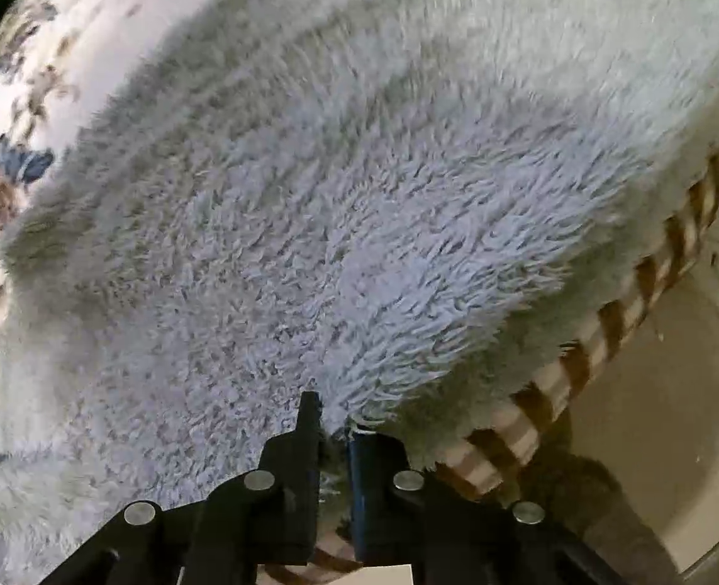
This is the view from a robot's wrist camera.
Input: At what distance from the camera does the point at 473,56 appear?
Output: 10.8 centimetres
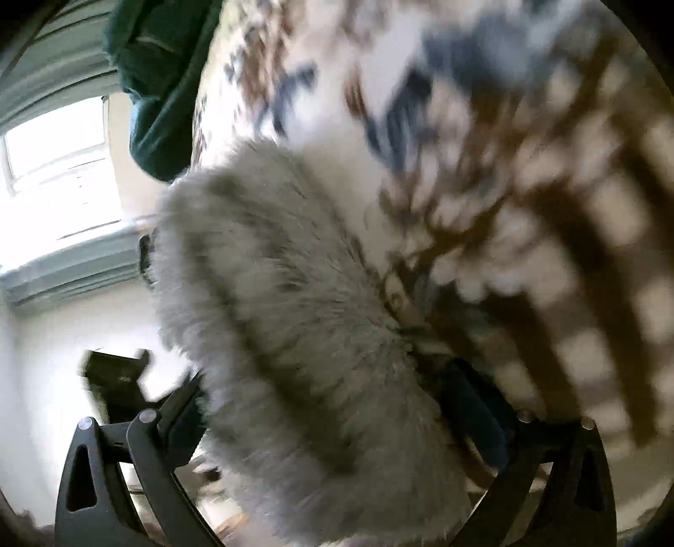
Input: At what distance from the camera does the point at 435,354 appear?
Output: 9.8 centimetres
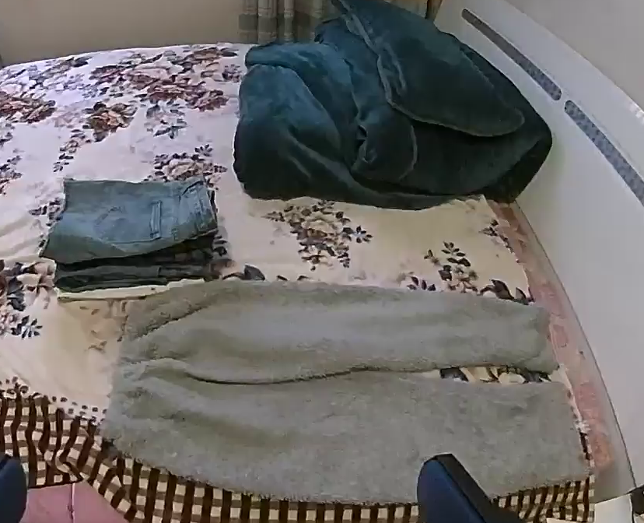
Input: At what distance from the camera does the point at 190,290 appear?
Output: 90.3 centimetres
